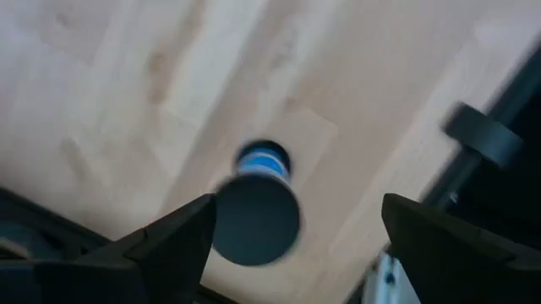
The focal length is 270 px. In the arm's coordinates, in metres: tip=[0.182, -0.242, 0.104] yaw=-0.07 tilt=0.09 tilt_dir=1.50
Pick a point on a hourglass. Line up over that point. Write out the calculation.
Hourglass: pixel (257, 207)
Where the gripper would land: (295, 192)
Error right in the picture ≈ -0.017 m
Error up in the picture ≈ -0.006 m
Picture right, in the arm's axes = (cos(yaw), sin(yaw)) = (cos(-0.07), sin(-0.07)) = (0.998, -0.070)
Picture up, in the arm's axes = (-sin(yaw), cos(yaw)) = (0.070, 0.998)
Move = error right · picture right + error up · picture up = -0.017 · (0.998, -0.070) + (-0.006) · (0.070, 0.998) = (-0.017, -0.005) m
New position = tip + move = (0.182, -0.242) + (-0.017, -0.005) = (0.165, -0.247) m
Distance to move = √((-0.017)² + (-0.005)²) = 0.018 m
Already lined up (within 0.02 m)? 0.018 < 0.02, so yes
